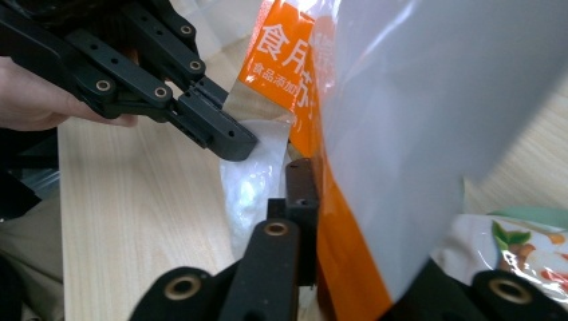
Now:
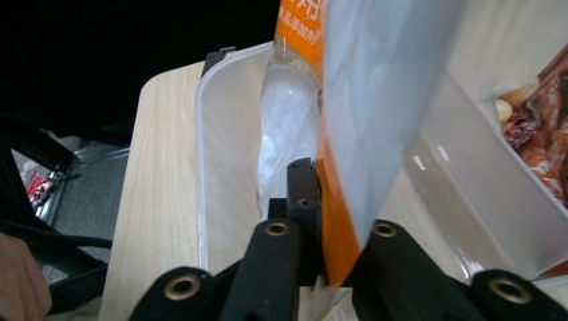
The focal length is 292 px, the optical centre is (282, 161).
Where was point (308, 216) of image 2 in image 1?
on the gripper
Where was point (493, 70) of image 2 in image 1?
out of view
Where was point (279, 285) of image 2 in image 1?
on the gripper
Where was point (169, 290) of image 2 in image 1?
on the gripper
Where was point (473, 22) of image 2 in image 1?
out of view
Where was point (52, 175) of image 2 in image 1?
out of view
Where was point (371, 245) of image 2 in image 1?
on the gripper
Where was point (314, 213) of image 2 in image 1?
on the gripper
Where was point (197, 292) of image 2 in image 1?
on the gripper
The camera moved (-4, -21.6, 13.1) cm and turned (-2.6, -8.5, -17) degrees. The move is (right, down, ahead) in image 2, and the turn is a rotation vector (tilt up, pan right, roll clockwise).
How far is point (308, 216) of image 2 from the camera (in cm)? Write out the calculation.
Match in image 1: it moves with the camera, so can't triangulate
Estimated depth ≈ 7.9 cm
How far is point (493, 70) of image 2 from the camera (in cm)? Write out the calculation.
Match in image 1: out of view, so can't triangulate
Estimated depth ≈ 20.9 cm
